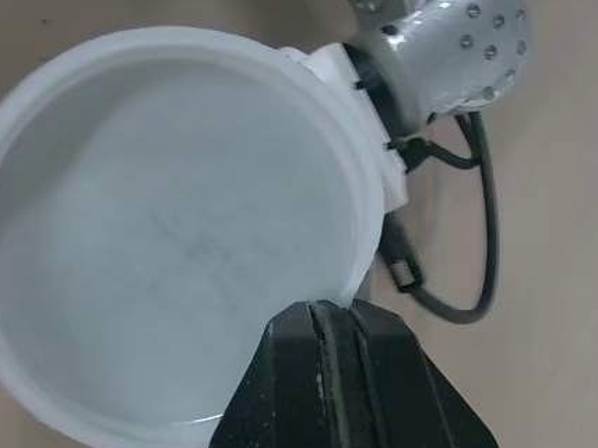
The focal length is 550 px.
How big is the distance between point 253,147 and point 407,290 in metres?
0.180

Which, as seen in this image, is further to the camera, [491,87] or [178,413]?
[491,87]

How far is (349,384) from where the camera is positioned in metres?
0.067

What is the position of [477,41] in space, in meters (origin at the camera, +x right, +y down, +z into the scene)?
(0.070, -0.072, 0.222)

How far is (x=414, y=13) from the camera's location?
8.69 inches

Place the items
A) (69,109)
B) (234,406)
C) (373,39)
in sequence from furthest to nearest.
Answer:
(373,39), (69,109), (234,406)

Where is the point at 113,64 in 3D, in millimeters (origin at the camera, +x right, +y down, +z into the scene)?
(-30, -26, 89)

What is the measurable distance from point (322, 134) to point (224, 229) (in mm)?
26

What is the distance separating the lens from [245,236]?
4.22 inches

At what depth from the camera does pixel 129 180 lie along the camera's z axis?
0.335ft

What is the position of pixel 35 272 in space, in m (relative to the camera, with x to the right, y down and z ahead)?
(-0.047, 0.009, 0.096)

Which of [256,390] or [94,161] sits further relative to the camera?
[94,161]

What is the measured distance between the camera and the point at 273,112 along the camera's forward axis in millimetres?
101

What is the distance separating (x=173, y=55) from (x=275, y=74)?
0.057 ft

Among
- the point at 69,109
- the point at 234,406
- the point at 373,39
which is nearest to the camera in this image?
the point at 234,406

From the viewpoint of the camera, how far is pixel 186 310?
0.348 ft

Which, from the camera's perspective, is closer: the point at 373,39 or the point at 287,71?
the point at 287,71

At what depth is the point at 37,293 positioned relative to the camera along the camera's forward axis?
96 millimetres

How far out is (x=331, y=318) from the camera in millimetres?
78

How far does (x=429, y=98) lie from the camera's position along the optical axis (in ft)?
0.723

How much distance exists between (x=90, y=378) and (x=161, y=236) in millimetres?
30

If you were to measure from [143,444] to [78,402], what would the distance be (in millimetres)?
14
